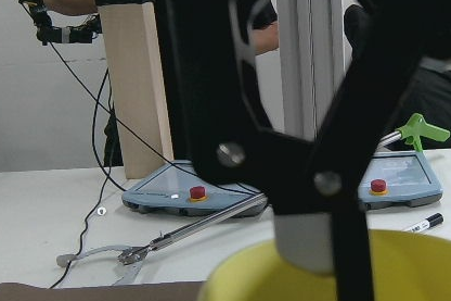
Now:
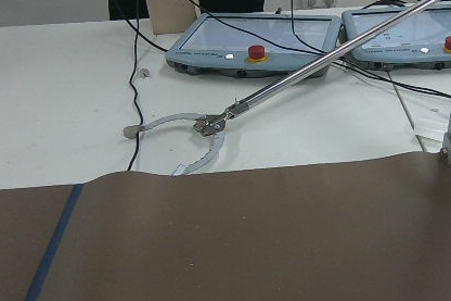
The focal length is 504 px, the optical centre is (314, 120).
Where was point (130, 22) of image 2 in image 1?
[104, 169]
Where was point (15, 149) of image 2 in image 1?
out of view
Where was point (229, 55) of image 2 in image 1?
[174, 195]
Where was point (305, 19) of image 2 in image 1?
hidden
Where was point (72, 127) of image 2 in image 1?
[18, 256]
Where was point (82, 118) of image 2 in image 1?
[30, 249]
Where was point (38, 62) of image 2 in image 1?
[17, 201]
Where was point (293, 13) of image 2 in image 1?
hidden
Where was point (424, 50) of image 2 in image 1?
hidden
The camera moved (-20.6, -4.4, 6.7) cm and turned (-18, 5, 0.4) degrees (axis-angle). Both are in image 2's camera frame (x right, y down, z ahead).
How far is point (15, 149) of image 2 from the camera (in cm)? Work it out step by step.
In image 1: out of view, so can't triangulate
Estimated depth ~ 71.9 cm
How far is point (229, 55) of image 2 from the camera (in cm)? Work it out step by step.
In image 1: (174, 195)
Lens distortion: small
Without the rotation = (174, 195) rotated by (18, -5, -0.4) degrees = (125, 36)
Disparity in x = 125 - 229 = -104 px
Pixels from centre = 125 - 314 = -189 px
Depth = (focal length * move right - pixels from centre * move ahead) / disparity = (504 * (-20.6) - (-189) * 6.7) / (-104) = (-10382.4 - (-1266.3)) / (-104) = -9116.1 / (-104) = 87.7 cm
